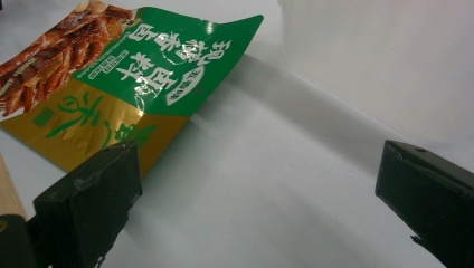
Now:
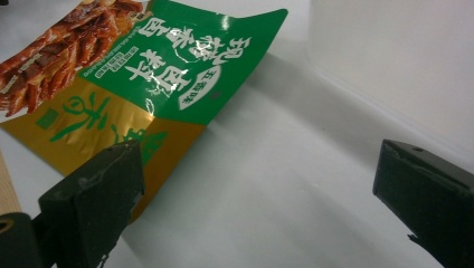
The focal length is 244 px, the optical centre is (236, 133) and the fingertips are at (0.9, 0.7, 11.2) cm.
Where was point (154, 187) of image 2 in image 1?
[144, 170]
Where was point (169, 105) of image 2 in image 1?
[157, 102]
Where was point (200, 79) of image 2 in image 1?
[186, 78]
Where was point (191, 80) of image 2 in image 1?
[178, 79]
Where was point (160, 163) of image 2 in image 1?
[149, 150]
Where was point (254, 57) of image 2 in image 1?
[233, 58]
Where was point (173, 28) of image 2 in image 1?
[161, 33]
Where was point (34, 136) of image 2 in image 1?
[30, 134]
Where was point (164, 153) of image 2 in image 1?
[153, 142]
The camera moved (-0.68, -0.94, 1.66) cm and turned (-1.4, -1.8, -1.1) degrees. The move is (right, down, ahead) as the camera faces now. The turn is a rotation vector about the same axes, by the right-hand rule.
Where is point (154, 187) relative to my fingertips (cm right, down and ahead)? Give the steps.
Match in image 1: (144, 170)
Lens distortion: small
Without the rotation = (144, 170) rotated by (1.4, 1.8, 1.1) degrees = (152, 162)
Disparity in y = 162 − 187 = -25 px
Pixels from centre = 162 − 133 = 29 px
Depth = (focal length × move down − pixels from centre × move ahead) ÷ disparity = (244 × (-0.94) − 29 × 1.66) ÷ (-25) = (-229.36 − 48.14) ÷ (-25) = -277.5 ÷ (-25) = 11.1 cm
Right of the camera = (x − centre x) × depth ÷ focal length = (154 − 236) × 11.1 ÷ 244 = -3.7 cm
Down from the camera = (y − centre y) × depth ÷ focal length = (187 − 133) × 11.1 ÷ 244 = 2.5 cm
From the fingertips = (right, down, depth) − fingertips = (-3.7, 2.5, 11.1) − (0.9, 0.7, 11.2) = (-4.6, 1.8, -0.1) cm
Between the fingers? maybe
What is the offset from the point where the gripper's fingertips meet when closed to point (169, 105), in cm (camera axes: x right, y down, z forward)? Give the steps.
Match in image 1: (157, 102)
Lens distortion: small
Without the rotation = (157, 102) rotated by (1.4, 1.8, 1.1) degrees = (166, 95)
Disparity in y = 95 − 105 = -10 px
Pixels from centre = 95 − 133 = -38 px
Depth = (focal length × move down − pixels from centre × move ahead) ÷ disparity = (244 × (-0.94) − (-38) × 1.66) ÷ (-10) = (-229.36 − (-63.08)) ÷ (-10) = -166.28 ÷ (-10) = 16.6 cm
Right of the camera = (x − centre x) × depth ÷ focal length = (169 − 236) × 16.6 ÷ 244 = -4.6 cm
Down from the camera = (y − centre y) × depth ÷ focal length = (105 − 133) × 16.6 ÷ 244 = -1.9 cm
From the fingertips = (right, down, depth) − fingertips = (-4.6, -1.9, 16.6) − (0.9, 0.7, 11.2) = (-5.5, -2.6, 5.4) cm
Between the fingers? no
